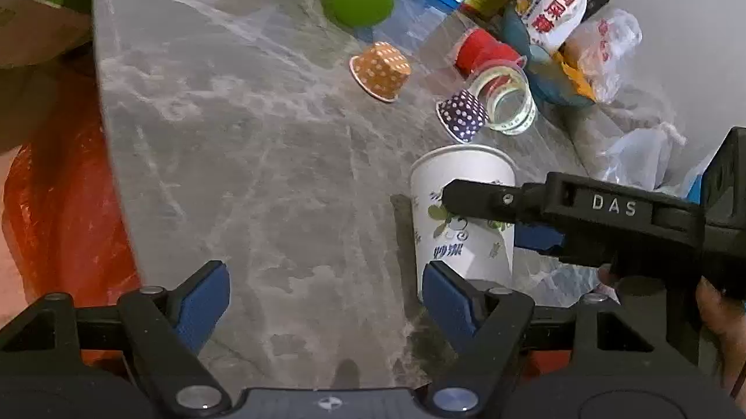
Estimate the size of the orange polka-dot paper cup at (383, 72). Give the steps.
Real span ≈ 4.1 cm
Endpoints: (364, 51), (399, 89)
Apparent span = √((399 - 364)² + (89 - 51)²) = 52 px
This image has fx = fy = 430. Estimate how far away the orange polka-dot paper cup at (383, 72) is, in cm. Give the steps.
Depth = focal length · real span / apparent span = 430 · 4.1 / 52 = 33.9 cm
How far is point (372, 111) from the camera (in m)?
0.322
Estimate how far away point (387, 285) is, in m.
0.229
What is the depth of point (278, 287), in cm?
18.8
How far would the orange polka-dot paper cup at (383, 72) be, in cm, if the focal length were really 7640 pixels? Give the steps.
Depth = focal length · real span / apparent span = 7640 · 4.1 / 52 = 602.4 cm
